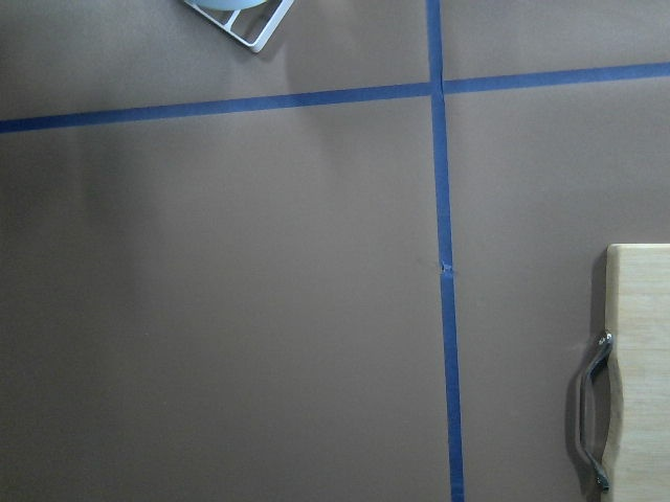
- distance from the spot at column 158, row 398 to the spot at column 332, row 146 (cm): 24.9
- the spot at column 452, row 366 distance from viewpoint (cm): 37.4
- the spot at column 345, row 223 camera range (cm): 37.8
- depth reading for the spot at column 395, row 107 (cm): 37.1
